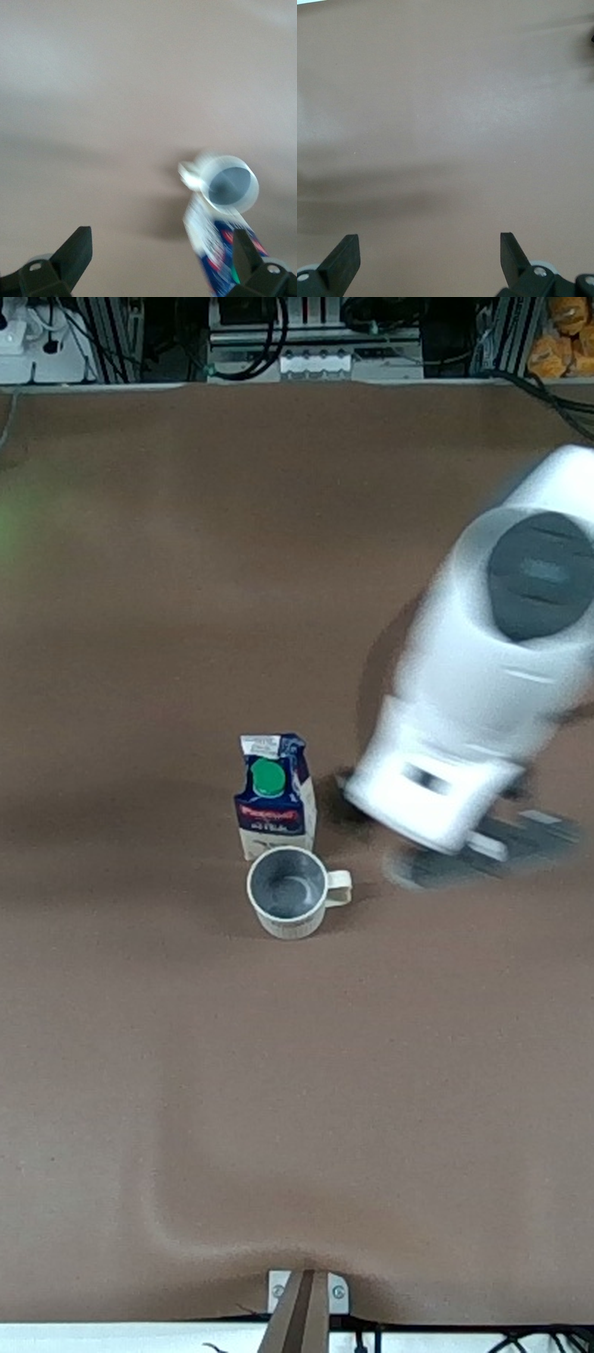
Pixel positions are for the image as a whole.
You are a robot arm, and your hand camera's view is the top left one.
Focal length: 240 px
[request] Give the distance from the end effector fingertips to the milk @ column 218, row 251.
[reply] I estimate 0.198 metres.
